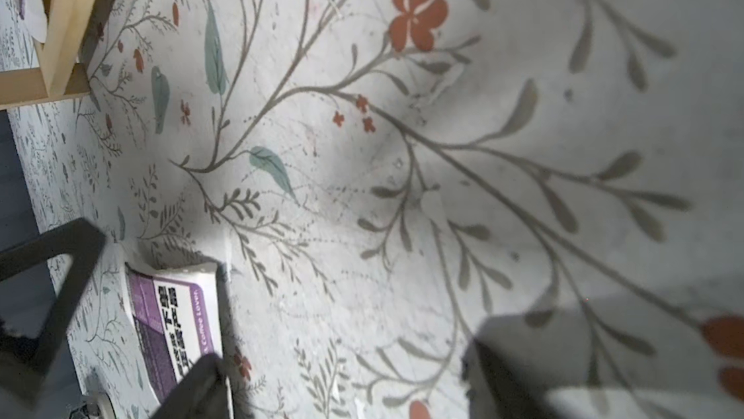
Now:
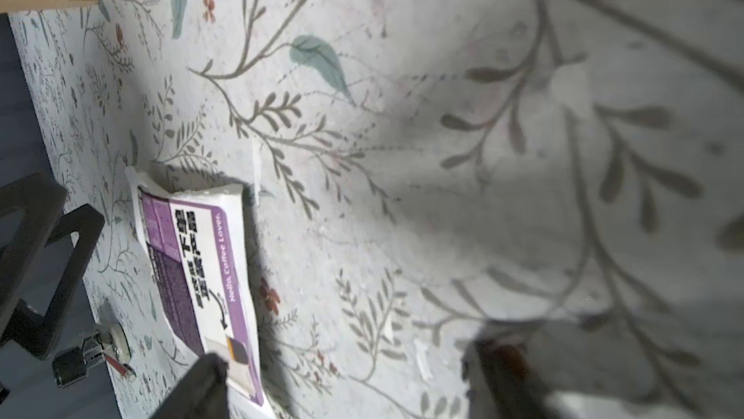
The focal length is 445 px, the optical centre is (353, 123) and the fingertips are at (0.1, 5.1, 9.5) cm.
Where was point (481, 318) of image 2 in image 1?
[397, 379]
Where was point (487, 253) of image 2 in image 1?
[396, 326]
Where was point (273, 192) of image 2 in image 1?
[241, 271]
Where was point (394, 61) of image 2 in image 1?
[323, 175]
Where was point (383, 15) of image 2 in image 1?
[313, 140]
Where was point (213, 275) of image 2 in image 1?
[192, 346]
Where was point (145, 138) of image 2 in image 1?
[132, 216]
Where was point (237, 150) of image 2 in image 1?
[211, 233]
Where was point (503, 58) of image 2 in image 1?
[392, 182]
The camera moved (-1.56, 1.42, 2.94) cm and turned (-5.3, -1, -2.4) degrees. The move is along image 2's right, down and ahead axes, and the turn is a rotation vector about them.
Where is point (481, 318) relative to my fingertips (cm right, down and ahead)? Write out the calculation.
In image 1: (397, 379)
Lens distortion: small
With the camera's turn undone = (397, 379) rotated by (5.3, 1, 2.4) degrees = (393, 329)
Shift in x = 393 - 481 = -88 px
Pixels from centre = 393 - 353 = 40 px
Depth = (focal length · move right - pixels from centre · move ahead) / shift = (445 · (-1.56) - 40 · 2.94) / (-88) = (-694.2 - 117.6) / (-88) = -811.8 / (-88) = 9.2 cm
Right of the camera ≈ 2.7 cm
Down from the camera ≈ 3.8 cm
From the fingertips = (right, down, depth) - fingertips = (2.7, 3.8, 9.2) - (0.1, 5.1, 9.5) = (2.6, -1.3, -0.3) cm
Between the fingers? maybe
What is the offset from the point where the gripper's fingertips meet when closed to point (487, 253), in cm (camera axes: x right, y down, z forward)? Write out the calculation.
In image 1: (396, 326)
Lens distortion: small
With the camera's turn undone = (396, 326) rotated by (5.3, 1, 2.4) degrees = (395, 280)
Shift in x = 395 - 487 = -92 px
Pixels from centre = 395 - 353 = 42 px
Depth = (focal length · move right - pixels from centre · move ahead) / shift = (445 · (-1.56) - 42 · 2.94) / (-92) = (-694.2 - 123.48) / (-92) = -817.68 / (-92) = 8.9 cm
Right of the camera ≈ 2.7 cm
Down from the camera ≈ 2.4 cm
From the fingertips = (right, down, depth) - fingertips = (2.7, 2.4, 8.9) - (0.1, 5.1, 9.5) = (2.6, -2.7, -0.6) cm
Between the fingers? no
